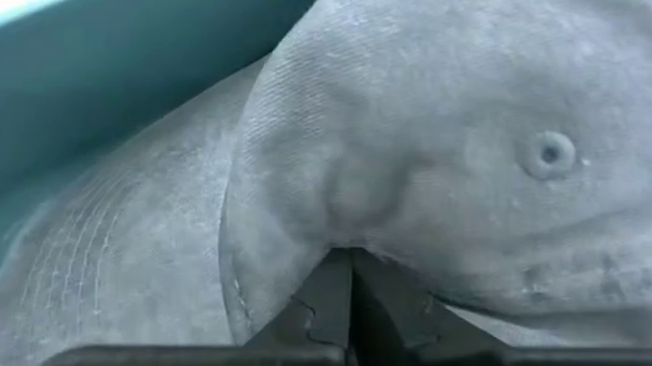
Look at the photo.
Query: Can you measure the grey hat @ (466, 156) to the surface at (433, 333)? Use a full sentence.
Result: The surface at (433, 333) lies at a distance from the grey hat @ (466, 156) of about 2.0 inches.
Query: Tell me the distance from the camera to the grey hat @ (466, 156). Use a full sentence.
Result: The grey hat @ (466, 156) appears at a camera distance of 3.9 inches.
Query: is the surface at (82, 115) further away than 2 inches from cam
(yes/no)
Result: yes
